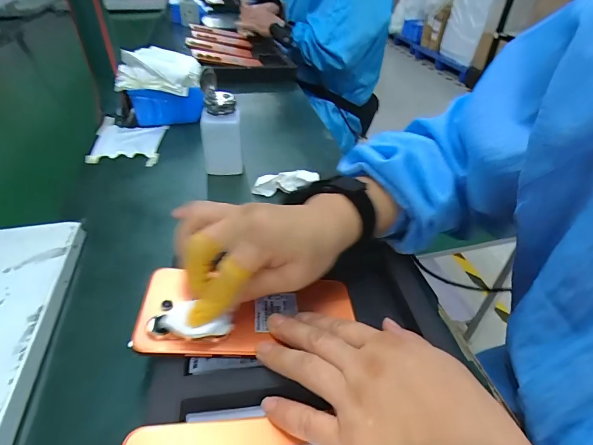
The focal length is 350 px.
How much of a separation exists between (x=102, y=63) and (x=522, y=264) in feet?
2.13

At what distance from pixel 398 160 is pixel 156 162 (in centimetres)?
36.6

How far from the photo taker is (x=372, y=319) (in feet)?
1.05

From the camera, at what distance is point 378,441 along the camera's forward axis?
178mm

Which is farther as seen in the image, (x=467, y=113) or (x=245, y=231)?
(x=467, y=113)

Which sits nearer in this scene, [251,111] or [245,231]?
[245,231]

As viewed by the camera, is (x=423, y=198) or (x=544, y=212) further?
(x=423, y=198)

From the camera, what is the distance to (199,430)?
0.21 m

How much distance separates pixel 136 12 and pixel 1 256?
1410mm

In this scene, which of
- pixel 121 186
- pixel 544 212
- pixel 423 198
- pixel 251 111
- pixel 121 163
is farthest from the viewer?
pixel 251 111

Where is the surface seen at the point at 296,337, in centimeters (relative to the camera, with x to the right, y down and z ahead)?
(0.0, 8.1, 24.6)

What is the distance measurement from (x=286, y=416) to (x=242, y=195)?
344 mm

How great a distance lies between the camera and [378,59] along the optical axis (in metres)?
1.16

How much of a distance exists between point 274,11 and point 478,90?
0.93m

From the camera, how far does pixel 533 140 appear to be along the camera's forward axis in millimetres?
231

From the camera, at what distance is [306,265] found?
0.26m

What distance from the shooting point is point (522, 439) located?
0.17 meters

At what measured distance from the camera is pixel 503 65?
29.7 centimetres

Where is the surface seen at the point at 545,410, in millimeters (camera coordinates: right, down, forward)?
(147, 111, 207)

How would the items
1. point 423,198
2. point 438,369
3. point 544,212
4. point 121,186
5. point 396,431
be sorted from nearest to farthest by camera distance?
point 396,431 → point 438,369 → point 544,212 → point 423,198 → point 121,186

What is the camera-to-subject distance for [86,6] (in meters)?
0.52

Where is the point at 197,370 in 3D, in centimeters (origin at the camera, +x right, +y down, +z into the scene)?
(-7.5, 11.2, 26.3)

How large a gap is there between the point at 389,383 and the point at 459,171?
0.662ft
